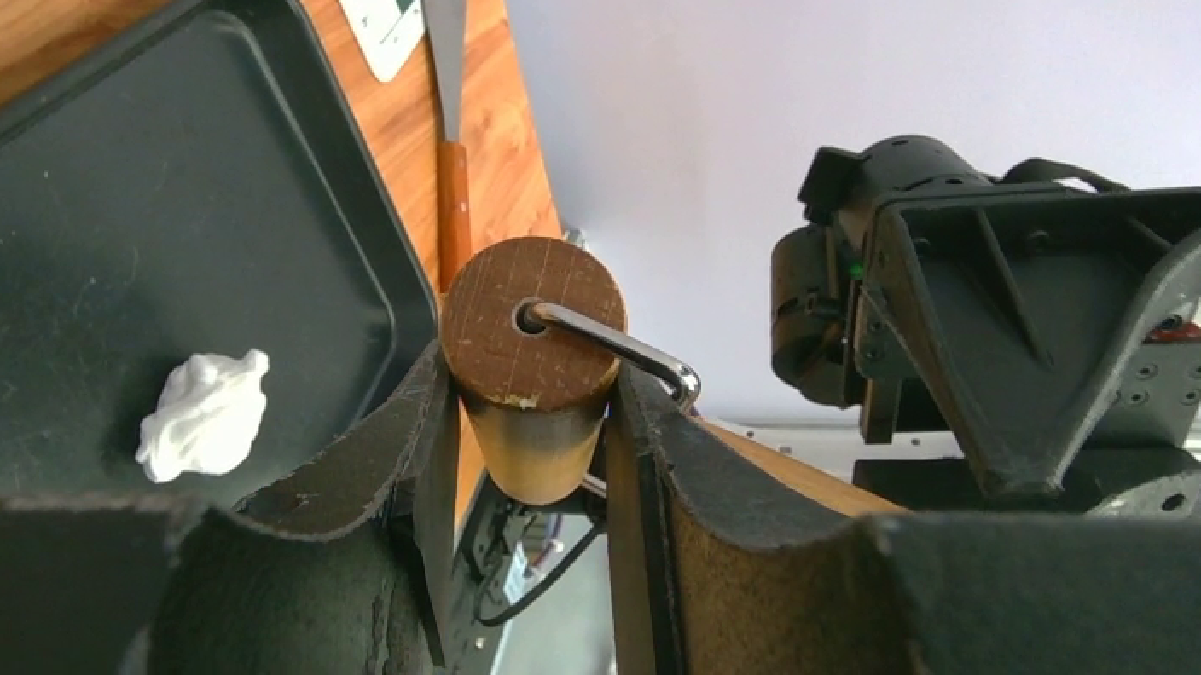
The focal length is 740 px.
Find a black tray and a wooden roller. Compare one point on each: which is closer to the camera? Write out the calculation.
Black tray: at (150, 222), depth ≈ 28.0 cm
Wooden roller: at (533, 377), depth ≈ 11.0 cm
Compare the depths: 11.0 < 28.0
Answer: wooden roller
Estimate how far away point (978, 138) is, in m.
0.67
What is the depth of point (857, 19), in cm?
63.6
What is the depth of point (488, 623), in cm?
52.0
